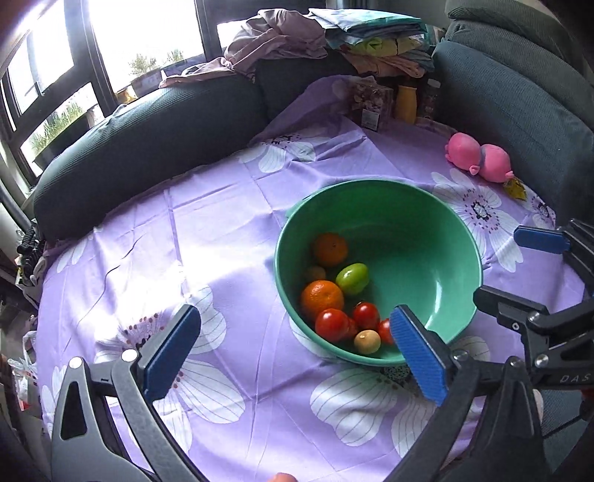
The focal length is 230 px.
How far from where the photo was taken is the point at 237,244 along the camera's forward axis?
315mm

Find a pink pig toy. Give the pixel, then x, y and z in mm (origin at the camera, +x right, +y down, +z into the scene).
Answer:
(479,158), at (403, -188, 359)

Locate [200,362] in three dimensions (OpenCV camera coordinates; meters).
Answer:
(-0.107, 0.133, 0.211)

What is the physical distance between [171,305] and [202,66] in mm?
608

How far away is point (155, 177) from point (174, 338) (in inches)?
20.09

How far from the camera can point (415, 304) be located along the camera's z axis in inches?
9.04

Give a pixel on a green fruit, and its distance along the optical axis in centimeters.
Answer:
[352,278], 23.4 centimeters

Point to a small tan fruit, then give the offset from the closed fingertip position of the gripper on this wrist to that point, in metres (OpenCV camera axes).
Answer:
(367,342), offset (0.068, 0.061, 0.067)

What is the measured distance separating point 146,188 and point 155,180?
0.103 feet

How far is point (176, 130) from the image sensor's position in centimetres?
42.5

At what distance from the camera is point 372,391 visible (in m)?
0.156

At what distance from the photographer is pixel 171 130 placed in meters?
0.419

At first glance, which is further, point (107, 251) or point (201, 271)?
point (107, 251)

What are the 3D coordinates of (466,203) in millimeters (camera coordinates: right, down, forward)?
(313, -72, 334)

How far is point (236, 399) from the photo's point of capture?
0.190 meters

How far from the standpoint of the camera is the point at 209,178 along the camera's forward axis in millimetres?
430

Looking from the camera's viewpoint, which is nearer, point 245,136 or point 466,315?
point 466,315

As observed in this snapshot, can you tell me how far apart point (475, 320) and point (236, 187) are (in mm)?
429

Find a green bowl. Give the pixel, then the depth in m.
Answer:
[426,207], 0.235 m

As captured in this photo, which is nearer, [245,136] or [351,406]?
[351,406]

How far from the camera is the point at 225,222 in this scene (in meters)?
0.345
